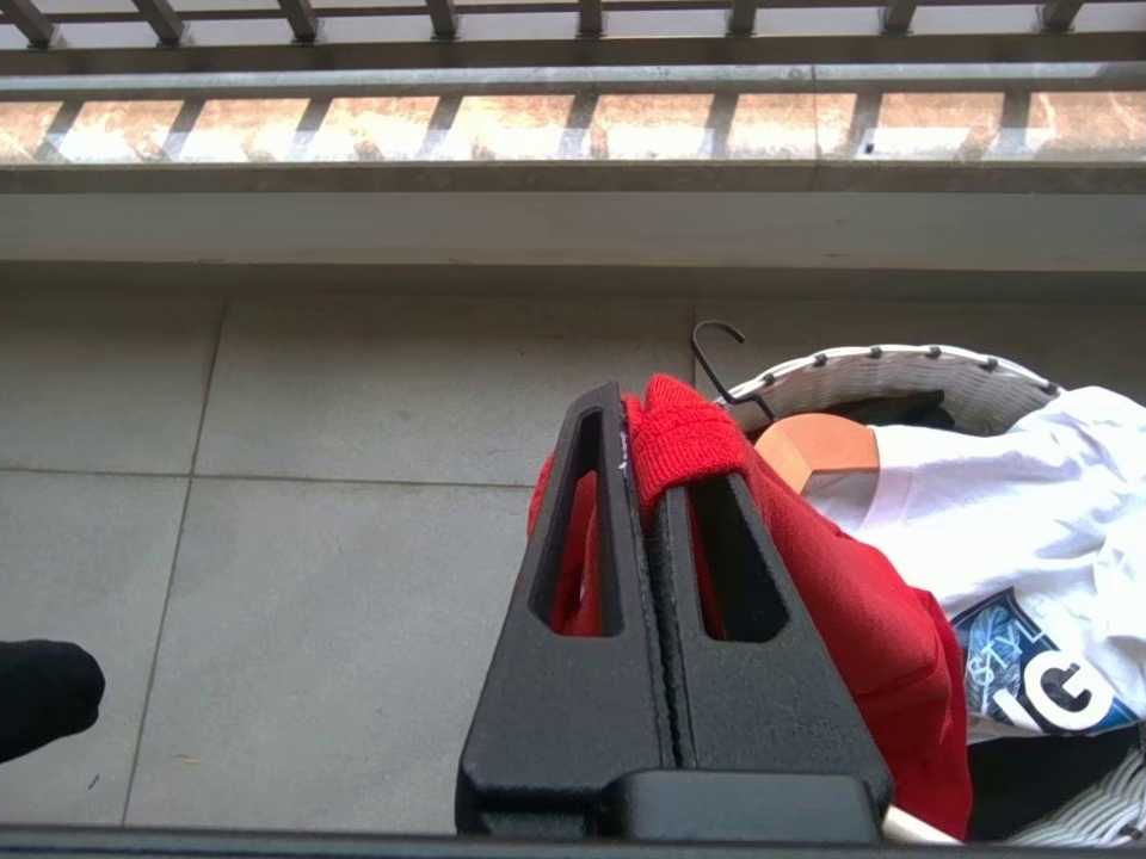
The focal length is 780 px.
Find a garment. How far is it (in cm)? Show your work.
Location: (1054, 523)
Edges: (1016, 423), (1075, 731)
Size in the image = √((1075 - 1016)² + (731 - 423)²) = 314 px
Physical size ≈ 19.5 cm
Distance = focal length × physical size / size in the image = 780 × 19.5 / 314 = 48.4 cm
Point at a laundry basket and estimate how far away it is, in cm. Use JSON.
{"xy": [996, 391], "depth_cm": 55.6}
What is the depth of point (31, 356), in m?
1.01
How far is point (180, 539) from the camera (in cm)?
92.2
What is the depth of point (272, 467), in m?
0.94
